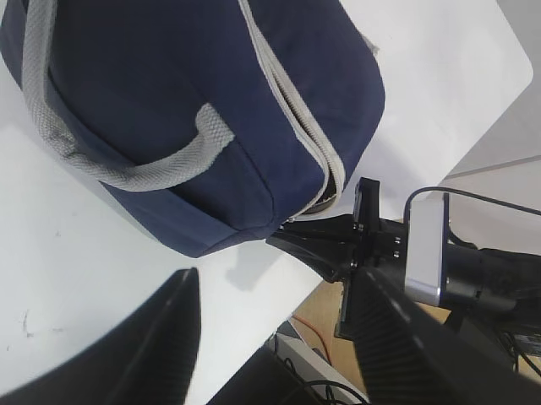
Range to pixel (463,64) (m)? 0.606 meters
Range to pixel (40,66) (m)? 0.204 meters
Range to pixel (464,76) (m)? 0.603 meters
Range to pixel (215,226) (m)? 0.253 meters
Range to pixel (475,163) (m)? 0.985 meters
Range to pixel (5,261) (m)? 0.339 meters
